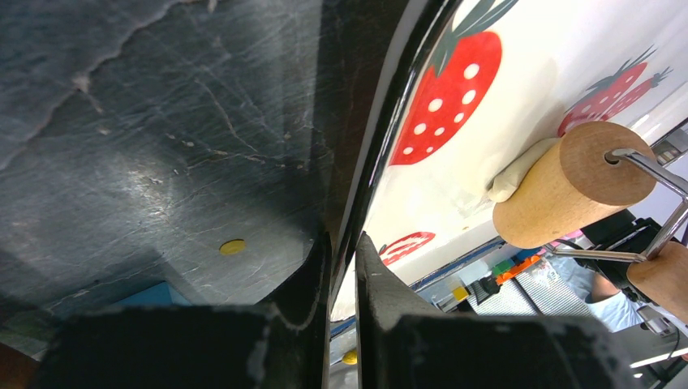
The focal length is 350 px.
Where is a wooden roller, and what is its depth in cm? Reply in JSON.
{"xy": [577, 188], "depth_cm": 15.5}
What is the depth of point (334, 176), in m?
0.112
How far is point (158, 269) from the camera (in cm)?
10.5
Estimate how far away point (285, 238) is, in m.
0.132
